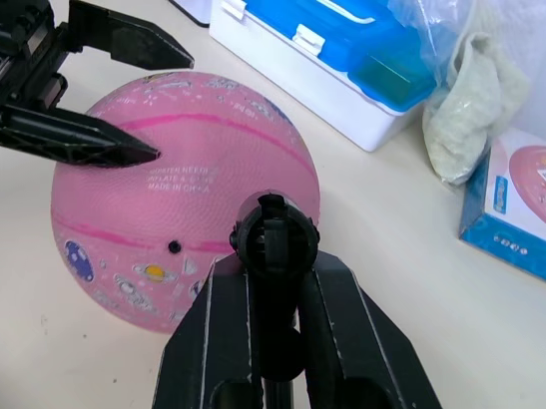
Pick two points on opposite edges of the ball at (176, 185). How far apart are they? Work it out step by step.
Actual span ≈ 14.6 cm
Edge pixels: (68, 267), (278, 108)
Span in the image = √((278 − 68)² + (267 − 108)²) = 263 px
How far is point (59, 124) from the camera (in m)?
0.174
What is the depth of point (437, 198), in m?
0.445
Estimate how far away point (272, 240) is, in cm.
8.1
